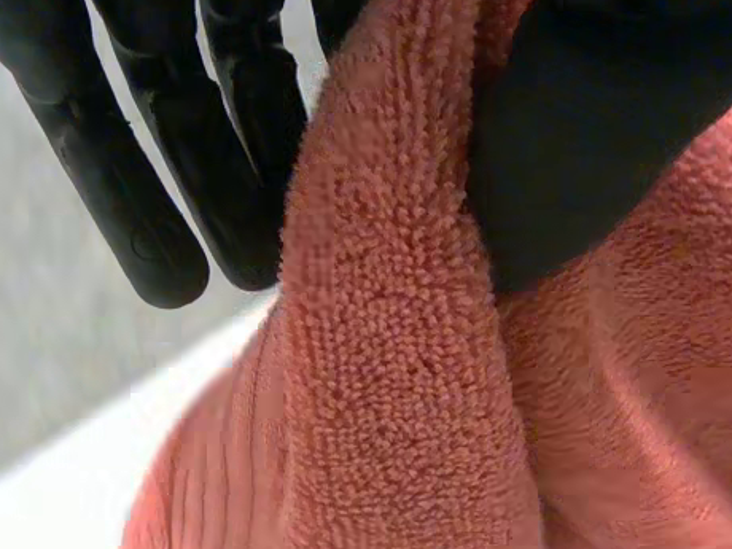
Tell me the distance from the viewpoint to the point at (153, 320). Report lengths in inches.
26.4 in
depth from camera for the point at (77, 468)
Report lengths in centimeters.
55.4 cm
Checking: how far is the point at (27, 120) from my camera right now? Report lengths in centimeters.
59.5 cm
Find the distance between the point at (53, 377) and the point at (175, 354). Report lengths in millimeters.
128 mm
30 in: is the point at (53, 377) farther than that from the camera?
no
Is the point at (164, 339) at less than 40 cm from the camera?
no
